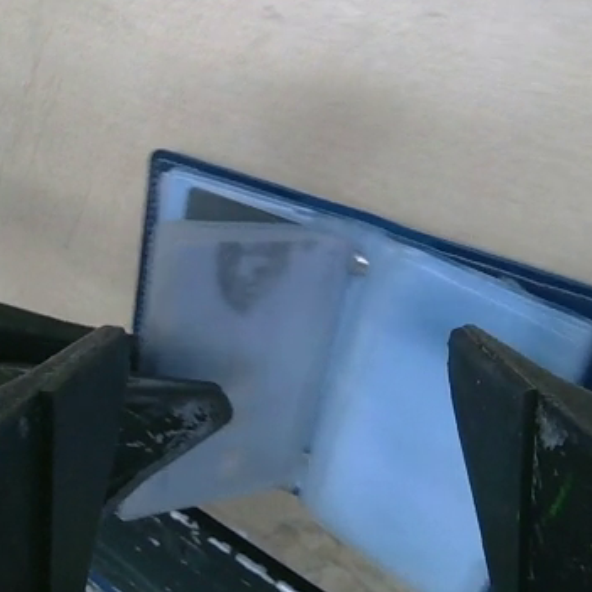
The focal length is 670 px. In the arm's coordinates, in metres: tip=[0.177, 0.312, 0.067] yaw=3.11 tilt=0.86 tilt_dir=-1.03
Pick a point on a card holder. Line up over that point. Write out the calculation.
Card holder: at (290, 299)
Going straight down, the gripper lands at: (376, 298)
Gap right in the image: about -0.020 m
Gap up in the image: about 0.000 m
Image right, in the arm's axes = (cos(yaw), sin(yaw)) = (cos(3.11), sin(3.11)) = (-1.000, 0.032)
Image up, in the arm's axes = (-sin(yaw), cos(yaw)) = (-0.032, -1.000)
Move = gap right * image right + gap up * image up = -0.020 * (-1.000, 0.032) + 0.000 * (-0.032, -1.000) = (0.020, -0.001) m
New position = tip + move = (0.177, 0.312) + (0.020, -0.001) = (0.197, 0.311) m
Distance to move = sqrt(0.020^2 + (-0.001)^2) = 0.02002 m
Lined up already (within 0.02 m)? 0.02002 >= 0.02, so no
